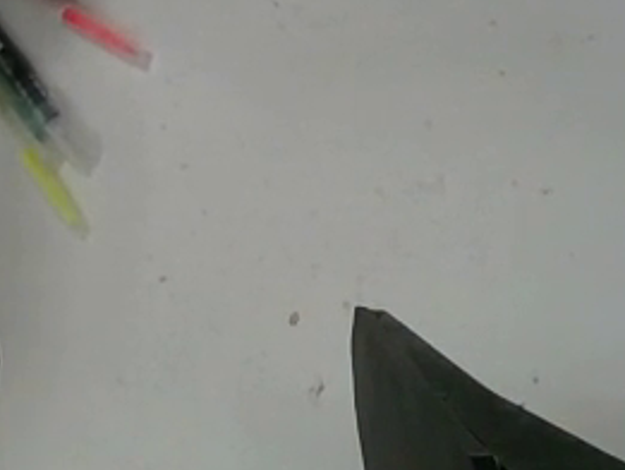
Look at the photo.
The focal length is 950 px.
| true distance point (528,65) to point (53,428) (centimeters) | 28.3 |
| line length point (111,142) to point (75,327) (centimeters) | 8.9 |
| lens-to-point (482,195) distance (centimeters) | 30.0 |
